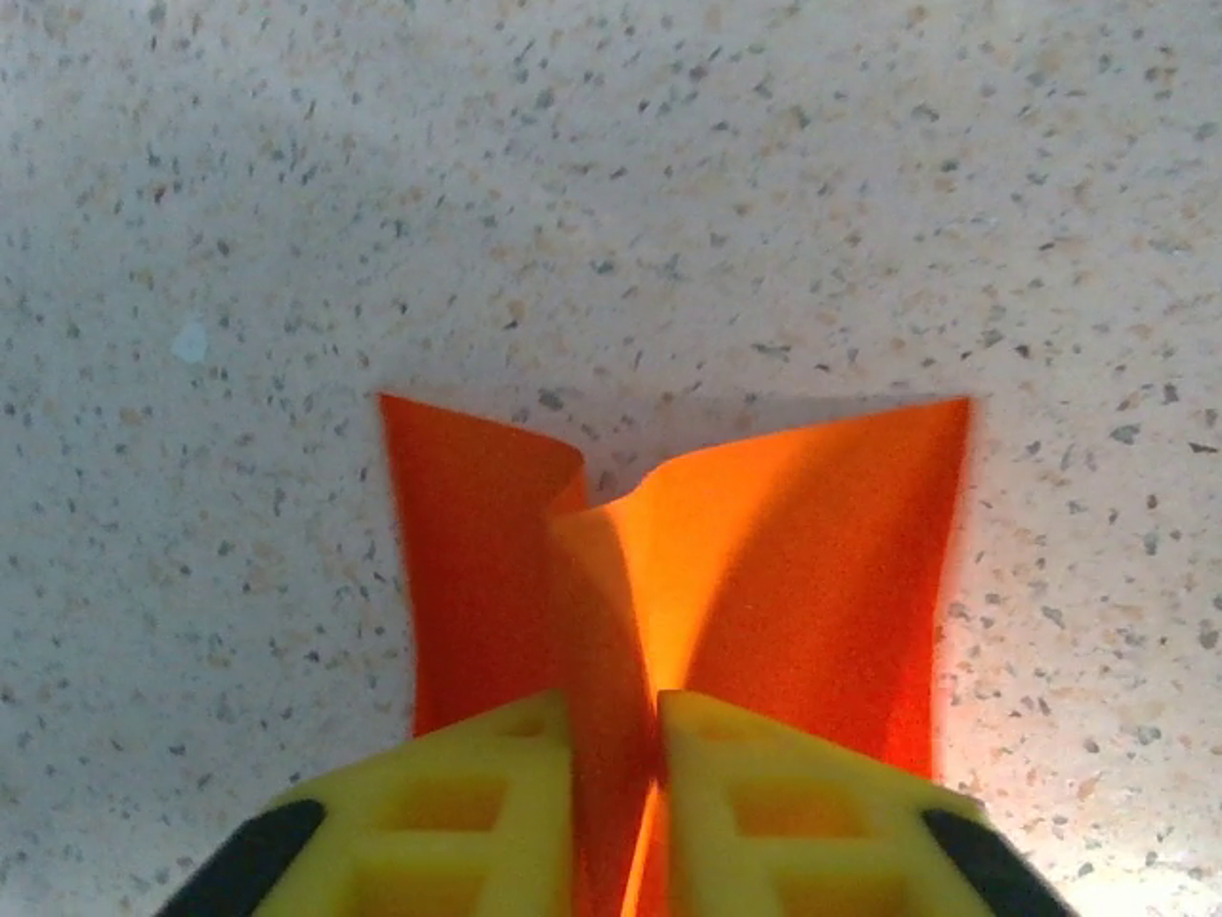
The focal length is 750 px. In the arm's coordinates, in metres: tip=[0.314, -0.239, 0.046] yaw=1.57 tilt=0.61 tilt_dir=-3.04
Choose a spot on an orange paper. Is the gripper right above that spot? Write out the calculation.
Orange paper: pixel (802, 554)
Spot straight below the gripper: (621, 730)
Offset right in the picture ≈ 0.028 m
Offset up in the picture ≈ 0.022 m
Picture right, in the arm's axes = (cos(yaw), sin(yaw)) = (cos(1.57), sin(1.57)) = (0.001, 1.000)
Picture up, in the arm's axes = (-sin(yaw), cos(yaw)) = (-1.000, 0.001)
Move = offset right × picture right + offset up × picture up = 0.028 × (0.001, 1.000) + 0.022 × (-1.000, 0.001) = (-0.022, 0.028) m
Goal = tip + move = (0.314, -0.239) + (-0.022, 0.028) = (0.292, -0.211) m
Length of the move = √((-0.022)² + 0.028²) = 0.036 m
Lined up (within 0.02 m)? 0.036 ≥ 0.02, so no
